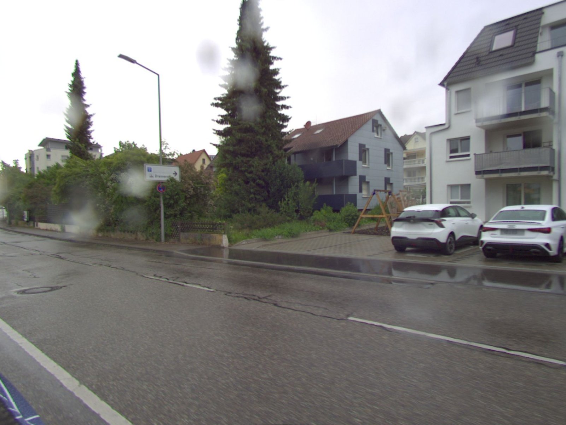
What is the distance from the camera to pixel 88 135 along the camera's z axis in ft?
117

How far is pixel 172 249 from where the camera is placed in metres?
14.8

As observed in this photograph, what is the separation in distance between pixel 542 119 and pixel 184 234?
63.4 ft

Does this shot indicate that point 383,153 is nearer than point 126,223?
No

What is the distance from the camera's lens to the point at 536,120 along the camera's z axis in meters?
18.8

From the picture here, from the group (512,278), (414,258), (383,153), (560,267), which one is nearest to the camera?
(560,267)

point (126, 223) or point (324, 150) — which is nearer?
point (126, 223)

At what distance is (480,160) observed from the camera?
63.6ft

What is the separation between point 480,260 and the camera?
9461 mm

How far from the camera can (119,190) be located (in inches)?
843

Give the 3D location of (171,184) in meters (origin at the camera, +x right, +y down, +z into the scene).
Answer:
(-6.47, -1.58, 20.53)

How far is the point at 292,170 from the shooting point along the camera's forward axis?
77.3 feet

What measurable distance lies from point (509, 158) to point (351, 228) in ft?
29.5

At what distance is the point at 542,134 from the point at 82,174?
27.0 meters

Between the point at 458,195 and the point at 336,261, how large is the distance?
1514 centimetres

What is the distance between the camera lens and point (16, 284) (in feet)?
26.4

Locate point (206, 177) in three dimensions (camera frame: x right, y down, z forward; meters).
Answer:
(-4.13, -1.86, 19.13)

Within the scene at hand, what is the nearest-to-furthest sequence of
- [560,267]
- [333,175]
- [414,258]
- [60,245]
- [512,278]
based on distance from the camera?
1. [560,267]
2. [512,278]
3. [414,258]
4. [60,245]
5. [333,175]

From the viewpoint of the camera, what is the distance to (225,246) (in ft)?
49.6

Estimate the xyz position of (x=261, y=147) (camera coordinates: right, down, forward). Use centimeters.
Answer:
(-144, -431, 2396)

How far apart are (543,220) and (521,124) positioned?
14010 millimetres

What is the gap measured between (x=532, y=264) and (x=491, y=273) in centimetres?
94

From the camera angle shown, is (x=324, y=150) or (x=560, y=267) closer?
(x=560, y=267)
